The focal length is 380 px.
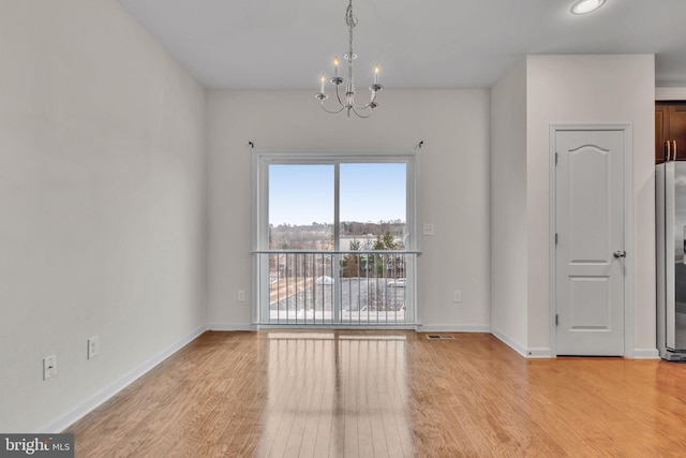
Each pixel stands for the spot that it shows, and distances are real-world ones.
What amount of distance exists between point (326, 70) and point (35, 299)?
9.73 feet

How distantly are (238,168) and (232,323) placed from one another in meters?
1.74

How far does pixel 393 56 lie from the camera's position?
11.4 ft

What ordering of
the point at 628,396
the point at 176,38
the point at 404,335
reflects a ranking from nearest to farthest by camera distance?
the point at 628,396
the point at 176,38
the point at 404,335

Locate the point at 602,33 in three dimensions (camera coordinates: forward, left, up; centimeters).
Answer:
(308, -209, 157)

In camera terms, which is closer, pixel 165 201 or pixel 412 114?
pixel 165 201

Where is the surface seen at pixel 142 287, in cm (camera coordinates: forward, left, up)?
(296, 155, -46)

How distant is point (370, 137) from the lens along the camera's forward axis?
4324 millimetres

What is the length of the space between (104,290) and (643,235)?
4.34 m

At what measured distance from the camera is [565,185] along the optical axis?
3436mm

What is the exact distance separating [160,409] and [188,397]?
20 cm

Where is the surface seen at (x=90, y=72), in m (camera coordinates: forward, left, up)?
(2.38, 1.56, 0.97)

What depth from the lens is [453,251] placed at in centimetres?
428

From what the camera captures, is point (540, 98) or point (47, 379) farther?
point (540, 98)

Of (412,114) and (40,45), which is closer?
(40,45)

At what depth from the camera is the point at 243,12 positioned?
2781 millimetres

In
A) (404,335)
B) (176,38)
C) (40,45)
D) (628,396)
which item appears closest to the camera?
(40,45)

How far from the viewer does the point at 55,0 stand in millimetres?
2080

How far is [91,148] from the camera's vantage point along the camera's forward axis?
2.38m

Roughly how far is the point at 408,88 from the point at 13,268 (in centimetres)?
378

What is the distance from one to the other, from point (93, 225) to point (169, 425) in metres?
1.29

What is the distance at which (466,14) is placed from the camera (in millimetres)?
2818

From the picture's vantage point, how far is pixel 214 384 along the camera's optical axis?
2.77 metres
